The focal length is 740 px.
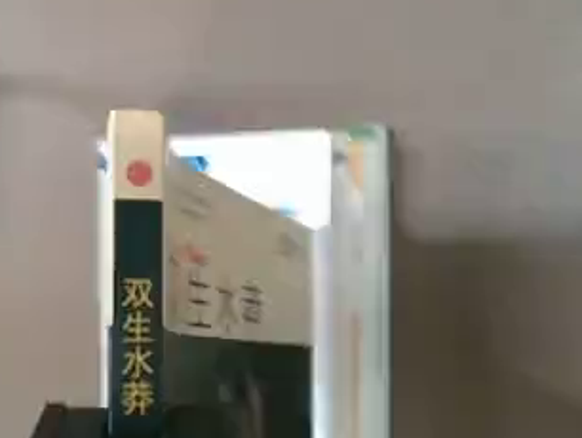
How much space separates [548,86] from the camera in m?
0.300

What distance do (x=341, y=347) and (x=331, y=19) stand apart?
0.158 metres

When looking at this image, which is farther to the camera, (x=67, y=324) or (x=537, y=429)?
(x=67, y=324)

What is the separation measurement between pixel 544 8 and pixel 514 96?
0.114 ft

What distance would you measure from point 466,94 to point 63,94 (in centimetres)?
31.6

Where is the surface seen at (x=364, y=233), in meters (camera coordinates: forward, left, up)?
(0.337, -0.032, -0.006)

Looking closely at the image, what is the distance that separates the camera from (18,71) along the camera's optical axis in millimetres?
567

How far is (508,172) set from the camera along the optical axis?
31.1 cm

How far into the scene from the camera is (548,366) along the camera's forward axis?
30.4 cm

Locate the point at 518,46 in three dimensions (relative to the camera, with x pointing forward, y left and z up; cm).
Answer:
(30.7, -8.9, 6.9)

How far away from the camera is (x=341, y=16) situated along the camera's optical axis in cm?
36.1

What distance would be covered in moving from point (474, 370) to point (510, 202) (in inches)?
2.84

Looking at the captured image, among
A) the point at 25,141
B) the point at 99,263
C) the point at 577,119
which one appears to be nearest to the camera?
the point at 577,119

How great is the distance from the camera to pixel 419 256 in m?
0.339

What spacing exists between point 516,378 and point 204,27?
0.821 ft

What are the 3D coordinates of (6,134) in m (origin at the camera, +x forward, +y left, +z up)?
(0.582, 0.235, 0.070)

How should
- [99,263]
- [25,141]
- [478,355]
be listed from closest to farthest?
[478,355] → [99,263] → [25,141]

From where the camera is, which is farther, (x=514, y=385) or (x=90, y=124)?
(x=90, y=124)

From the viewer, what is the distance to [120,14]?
0.475 meters

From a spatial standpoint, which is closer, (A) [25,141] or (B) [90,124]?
(B) [90,124]

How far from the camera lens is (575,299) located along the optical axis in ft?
0.973

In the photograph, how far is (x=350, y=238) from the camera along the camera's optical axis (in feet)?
1.082

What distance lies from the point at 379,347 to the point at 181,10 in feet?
0.759
